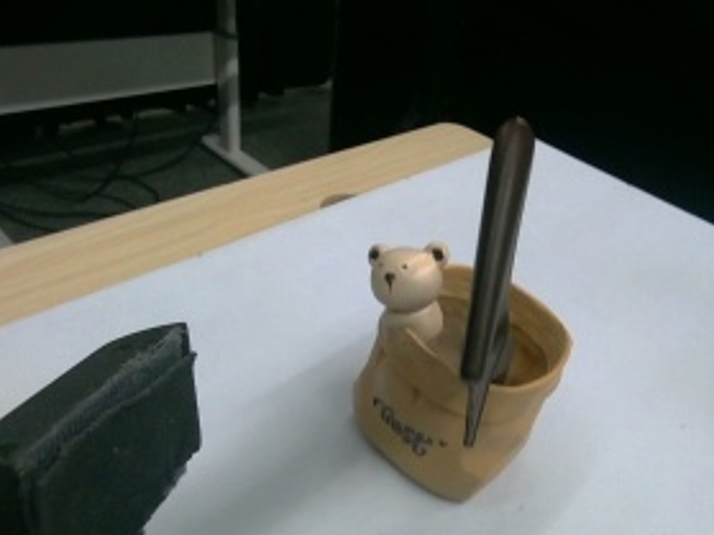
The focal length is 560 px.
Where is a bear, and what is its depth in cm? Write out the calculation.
Location: (408, 267)
Endpoints: (409, 250), (412, 329)
Size in pixels = √((412 - 409)² + (329 - 250)²) = 79 px
True size ≈ 3.0 cm
Distance from the camera = focal length · true size / size in pixels = 560 · 3.0 / 79 = 21.3 cm
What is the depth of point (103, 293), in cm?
31.0
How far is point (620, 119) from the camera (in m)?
1.269
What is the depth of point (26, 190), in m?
1.478
